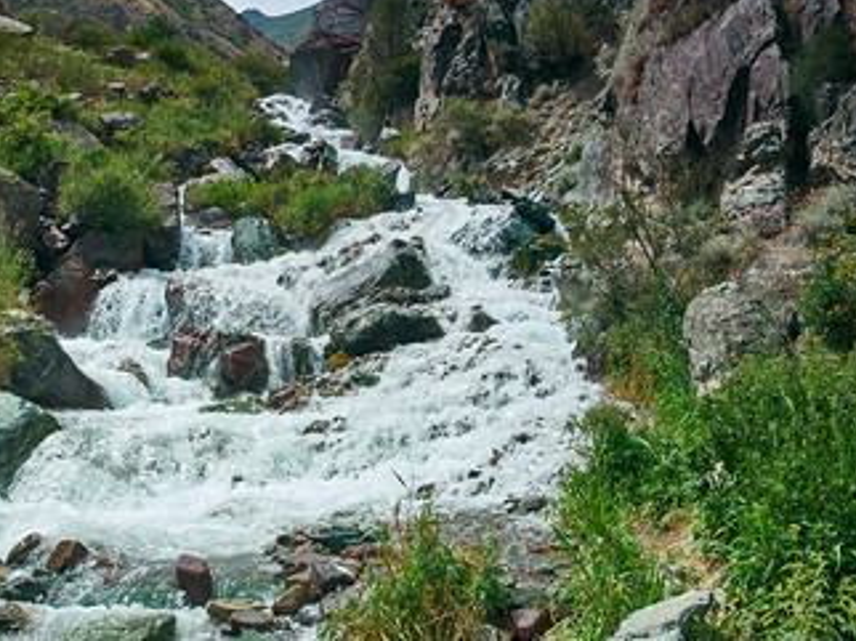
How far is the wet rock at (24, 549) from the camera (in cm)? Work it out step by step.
Opposite edges: (39, 533), (9, 565)
True span ≈ 34.2 cm
Span in pixels = sqrt((39 - 9)^2 + (565 - 533)^2) = 44 px
Focal length ≈ 690 px
Depth = focal length * true span / span in pixels = 690 * 34.2 / 44 = 536.3 cm
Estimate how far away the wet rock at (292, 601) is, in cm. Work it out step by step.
Opposite edges: (273, 613), (313, 587)
True span ≈ 31.9 cm
Span in pixels = sqrt((313 - 273)^2 + (613 - 587)^2) = 48 px
Depth = focal length * true span / span in pixels = 690 * 31.9 / 48 = 458.6 cm
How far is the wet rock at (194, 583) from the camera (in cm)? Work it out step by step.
Opposite edges: (192, 555), (192, 605)
True span ≈ 35.4 cm
Span in pixels = 605 - 555 = 50 px
Depth = focal length * true span / span in pixels = 690 * 35.4 / 50 = 488.5 cm
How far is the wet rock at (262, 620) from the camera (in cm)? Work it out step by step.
Opposite edges: (228, 618), (288, 623)
True span ≈ 38.8 cm
Span in pixels = sqrt((288 - 228)^2 + (623 - 618)^2) = 60 px
Depth = focal length * true span / span in pixels = 690 * 38.8 / 60 = 446.2 cm
